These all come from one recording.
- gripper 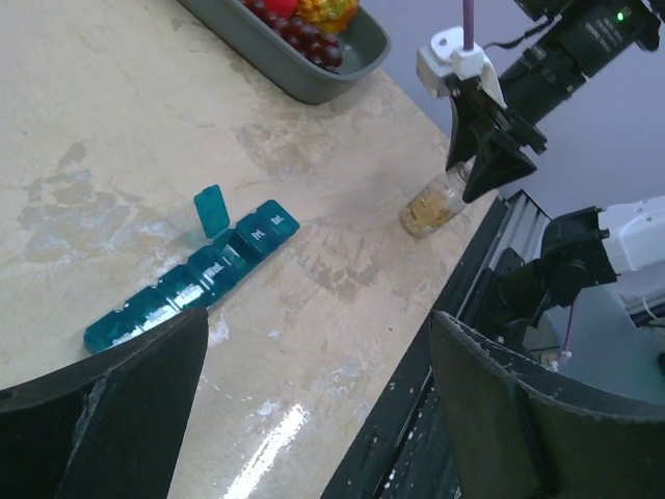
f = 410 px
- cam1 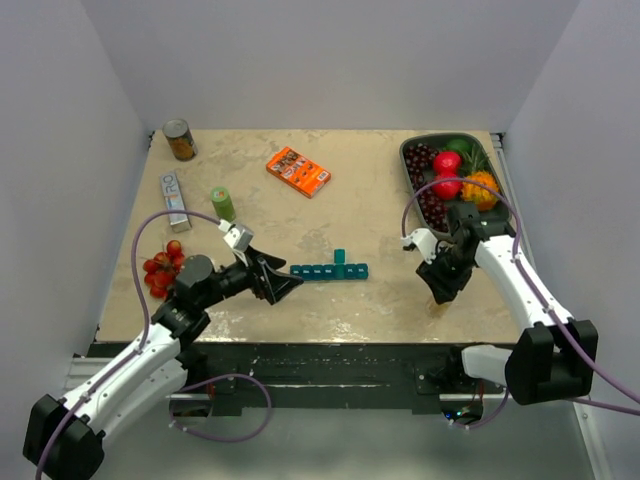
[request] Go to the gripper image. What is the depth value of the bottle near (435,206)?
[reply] 469 millimetres from the camera.
